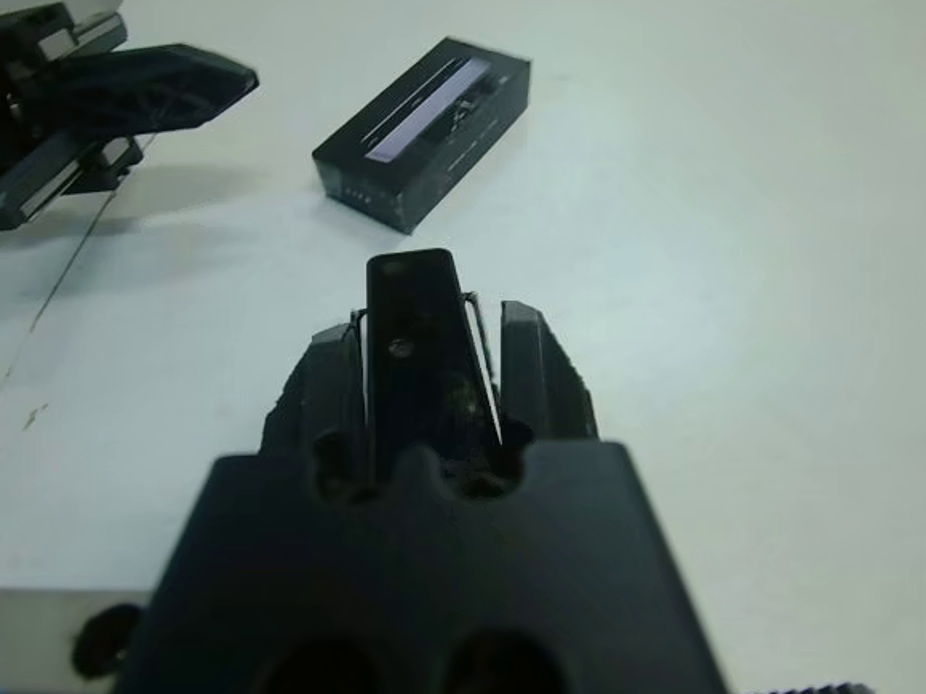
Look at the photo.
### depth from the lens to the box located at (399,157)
Its depth is about 21.5 cm.

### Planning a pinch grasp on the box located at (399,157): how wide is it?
Something like 5.7 cm.

